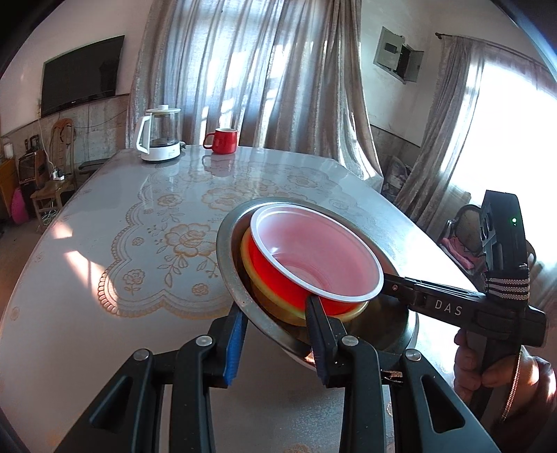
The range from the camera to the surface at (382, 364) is 2.6 inches.
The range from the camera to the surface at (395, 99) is 75.3 inches.
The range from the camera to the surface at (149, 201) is 15.2 inches.
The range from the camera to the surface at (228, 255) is 5.1 inches.
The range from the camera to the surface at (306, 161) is 32.3 inches.
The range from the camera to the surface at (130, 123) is 50.6 inches.
